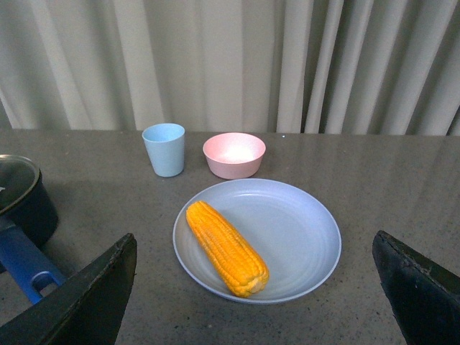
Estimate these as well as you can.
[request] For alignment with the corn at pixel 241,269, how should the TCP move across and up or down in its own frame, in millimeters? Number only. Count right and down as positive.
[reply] [4, 177]
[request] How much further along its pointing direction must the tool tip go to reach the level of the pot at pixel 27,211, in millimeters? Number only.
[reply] 219
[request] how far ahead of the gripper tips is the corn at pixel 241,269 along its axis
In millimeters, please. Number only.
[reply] 146
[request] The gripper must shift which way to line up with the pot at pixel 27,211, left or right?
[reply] left
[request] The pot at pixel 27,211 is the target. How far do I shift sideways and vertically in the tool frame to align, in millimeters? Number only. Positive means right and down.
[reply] [-272, 155]
